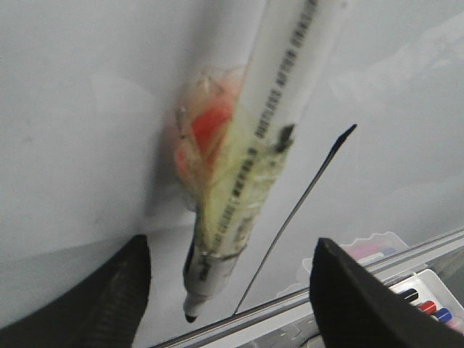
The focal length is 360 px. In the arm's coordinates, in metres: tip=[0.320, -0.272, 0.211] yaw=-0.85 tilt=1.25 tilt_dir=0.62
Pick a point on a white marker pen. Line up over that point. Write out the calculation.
White marker pen: pixel (249, 167)
Where the gripper would land: (231, 261)
Gap right in the picture: about -0.010 m (measured parallel to the ground, though from here the point appears right of the landing spot)
Gap up in the picture: about -0.003 m
Picture right, in the arm's axes = (cos(yaw), sin(yaw)) = (cos(-0.85), sin(-0.85)) = (0.660, -0.751)
Picture up, in the arm's axes = (-sin(yaw), cos(yaw)) = (0.751, 0.660)
Move = gap right * picture right + gap up * picture up = -0.010 * (0.660, -0.751) + (-0.003) * (0.751, 0.660) = (-0.009, 0.006) m
Target = tip + move = (0.320, -0.272) + (-0.009, 0.006) = (0.311, -0.266) m
Distance to move = sqrt((-0.009)^2 + 0.006^2) = 0.011 m
Lined up before the move (within 0.02 m)? 0.011 < 0.02, so yes
